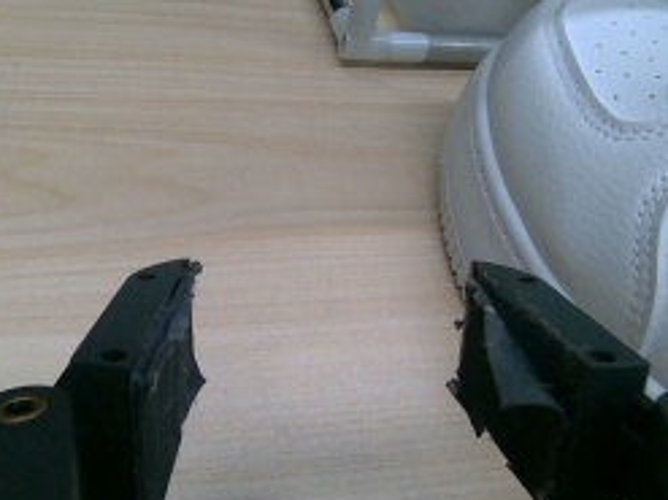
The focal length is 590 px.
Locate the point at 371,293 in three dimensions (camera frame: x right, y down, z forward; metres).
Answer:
(0.010, 0.012, 0.164)

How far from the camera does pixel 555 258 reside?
14.0cm

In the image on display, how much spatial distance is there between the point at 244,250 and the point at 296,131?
62 millimetres

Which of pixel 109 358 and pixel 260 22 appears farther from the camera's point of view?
pixel 260 22

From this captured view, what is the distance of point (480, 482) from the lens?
131 mm

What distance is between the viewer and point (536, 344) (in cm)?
8.5

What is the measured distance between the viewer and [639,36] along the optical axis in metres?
0.17

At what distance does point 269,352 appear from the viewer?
0.473 feet

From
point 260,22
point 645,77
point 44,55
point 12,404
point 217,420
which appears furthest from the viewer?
point 260,22

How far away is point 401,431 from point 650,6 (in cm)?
14.3

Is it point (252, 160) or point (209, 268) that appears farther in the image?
point (252, 160)

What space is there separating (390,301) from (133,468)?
10.5cm

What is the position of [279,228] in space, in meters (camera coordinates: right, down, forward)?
(-0.017, -0.006, 0.175)

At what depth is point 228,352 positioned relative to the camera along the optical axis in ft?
0.47

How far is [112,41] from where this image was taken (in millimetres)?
232

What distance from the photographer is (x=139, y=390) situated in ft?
0.22

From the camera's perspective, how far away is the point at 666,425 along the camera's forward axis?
0.07 metres

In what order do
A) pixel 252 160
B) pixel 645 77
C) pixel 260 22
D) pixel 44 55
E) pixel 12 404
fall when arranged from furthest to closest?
pixel 260 22 → pixel 44 55 → pixel 252 160 → pixel 645 77 → pixel 12 404

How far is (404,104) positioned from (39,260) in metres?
0.15

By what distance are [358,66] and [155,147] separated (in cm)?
10.0

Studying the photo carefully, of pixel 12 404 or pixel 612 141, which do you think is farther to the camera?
pixel 612 141

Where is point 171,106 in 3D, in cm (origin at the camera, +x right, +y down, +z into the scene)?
(-5.8, -5.1, 20.8)

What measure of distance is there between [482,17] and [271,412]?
236 mm
